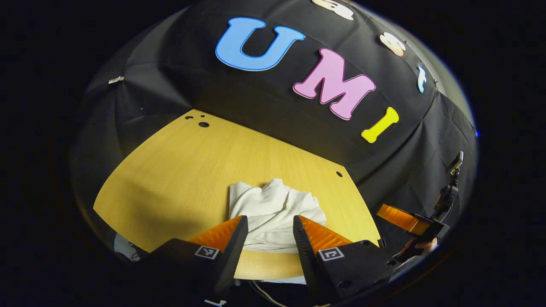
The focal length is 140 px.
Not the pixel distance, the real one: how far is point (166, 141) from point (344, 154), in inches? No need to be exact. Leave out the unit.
41
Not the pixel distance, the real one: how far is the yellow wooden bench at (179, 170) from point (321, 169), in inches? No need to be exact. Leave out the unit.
29
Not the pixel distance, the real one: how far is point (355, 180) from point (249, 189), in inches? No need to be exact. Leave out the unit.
45
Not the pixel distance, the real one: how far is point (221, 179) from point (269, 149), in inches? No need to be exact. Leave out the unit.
14
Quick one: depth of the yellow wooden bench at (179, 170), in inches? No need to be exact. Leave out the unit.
14
